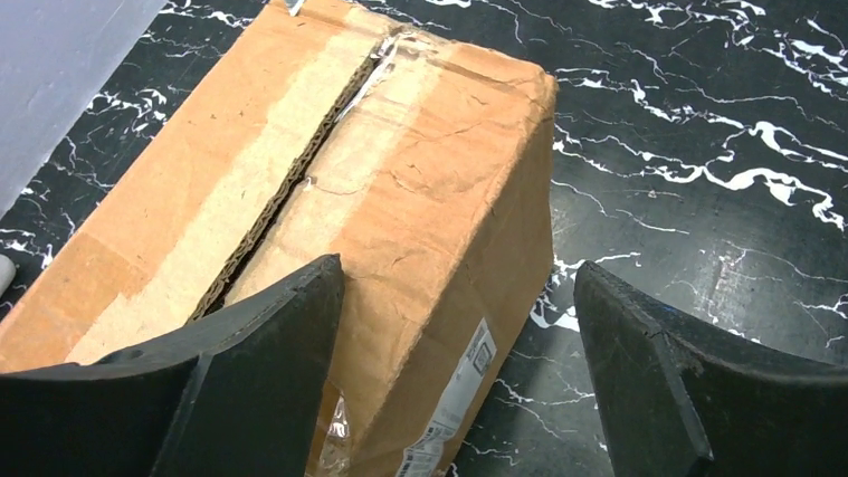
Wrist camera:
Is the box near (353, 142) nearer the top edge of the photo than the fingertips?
yes
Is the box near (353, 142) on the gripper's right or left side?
left
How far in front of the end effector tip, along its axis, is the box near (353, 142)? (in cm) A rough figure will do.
4
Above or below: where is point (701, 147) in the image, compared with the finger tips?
above
